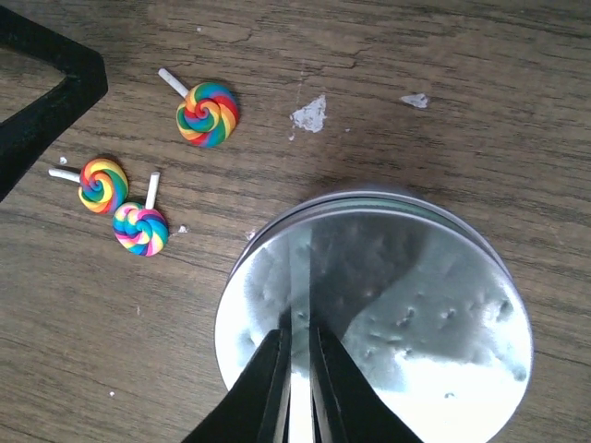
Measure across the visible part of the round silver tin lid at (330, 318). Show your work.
Actual span ≈ 8.2 cm
Edges: (217, 318), (526, 318)
Span in the image = 526 - 217 = 309 px
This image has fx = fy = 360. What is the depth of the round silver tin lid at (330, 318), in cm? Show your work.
Distance from the camera = focal length · actual span / span in the image = 360 · 8.2 / 309 = 9.6 cm
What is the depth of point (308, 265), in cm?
9.5
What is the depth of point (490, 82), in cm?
13.7
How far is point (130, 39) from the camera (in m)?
0.157
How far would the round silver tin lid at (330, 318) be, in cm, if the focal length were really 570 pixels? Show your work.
Distance from the camera = focal length · actual span / span in the image = 570 · 8.2 / 309 = 15.1 cm
